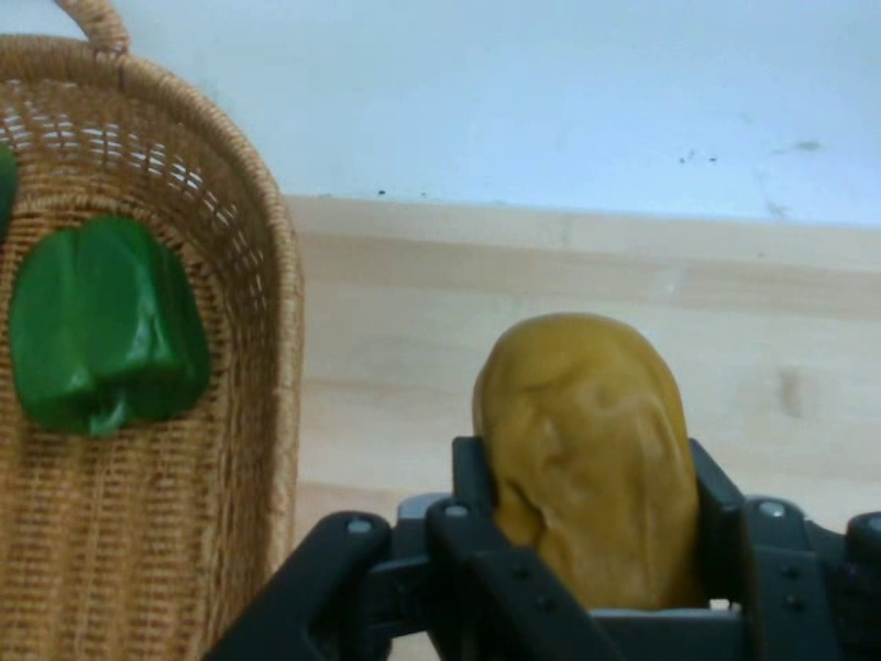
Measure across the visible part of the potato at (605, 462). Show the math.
Actual size ≈ 3.7 cm
Endpoints: (495, 483), (688, 448)
Size in the image = √((688 - 495)² + (483 - 448)²) = 196 px
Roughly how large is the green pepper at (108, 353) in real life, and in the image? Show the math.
Actual size ≈ 8.3 cm
Endpoints: (73, 228), (129, 424)
Size in the image = √((129 - 73)² + (424 - 228)²) = 204 px
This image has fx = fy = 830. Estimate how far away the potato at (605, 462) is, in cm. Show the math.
Distance = focal length · actual size / size in the image = 830 · 3.7 / 196 = 15.7 cm
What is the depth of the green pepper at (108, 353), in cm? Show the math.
Distance = focal length · actual size / size in the image = 830 · 8.3 / 204 = 33.8 cm
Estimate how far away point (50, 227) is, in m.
0.405
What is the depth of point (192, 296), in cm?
36.5
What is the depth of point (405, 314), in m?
0.393
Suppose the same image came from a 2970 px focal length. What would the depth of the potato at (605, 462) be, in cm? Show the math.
Distance = focal length · actual size / size in the image = 2970 · 3.7 / 196 = 56.1 cm
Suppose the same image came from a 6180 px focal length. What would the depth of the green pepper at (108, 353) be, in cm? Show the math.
Distance = focal length · actual size / size in the image = 6180 · 8.3 / 204 = 251.4 cm
